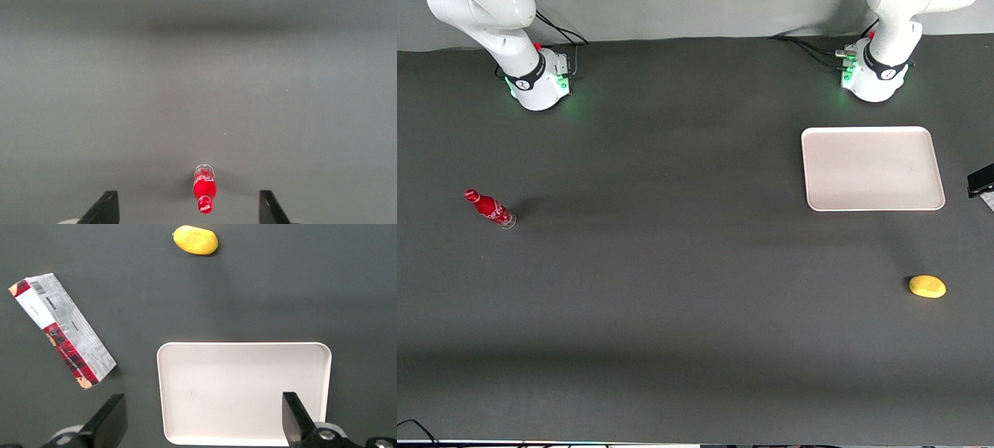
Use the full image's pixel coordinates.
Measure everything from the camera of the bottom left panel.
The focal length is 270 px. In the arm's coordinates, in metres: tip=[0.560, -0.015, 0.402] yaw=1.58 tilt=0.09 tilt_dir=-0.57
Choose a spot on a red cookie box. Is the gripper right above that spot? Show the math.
Red cookie box: at (63, 331)
Where the gripper would land: (224, 287)
Gap right in the image ~ -0.303 m
Gap up in the image ~ -0.069 m
Image right, in the arm's axes = (cos(yaw), sin(yaw)) = (cos(1.58), sin(1.58)) = (-0.009, 1.000)
Image up, in the arm's axes = (-sin(yaw), cos(yaw)) = (-1.000, -0.009)
Move = gap right * image right + gap up * image up = -0.303 * (-0.009, 1.000) + (-0.069) * (-1.000, -0.009) = (0.072, -0.302) m
Target = tip + move = (0.560, -0.015) + (0.072, -0.302) = (0.632, -0.317) m
Length of the move = sqrt(0.072**2 + (-0.302)**2) = 0.310 m
Lined up (within 0.02 m)? 0.310 >= 0.02, so no
